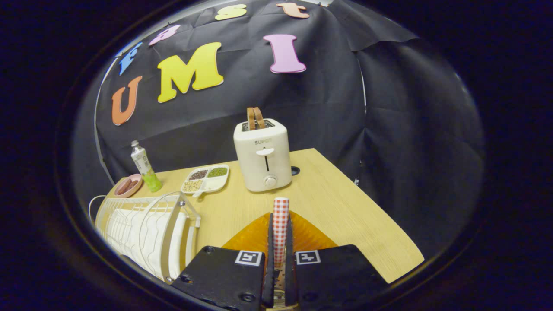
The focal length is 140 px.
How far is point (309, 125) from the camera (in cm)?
60.0
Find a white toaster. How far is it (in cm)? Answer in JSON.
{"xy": [262, 147], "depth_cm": 26.7}
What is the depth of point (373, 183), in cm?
67.3
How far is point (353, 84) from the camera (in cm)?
53.5
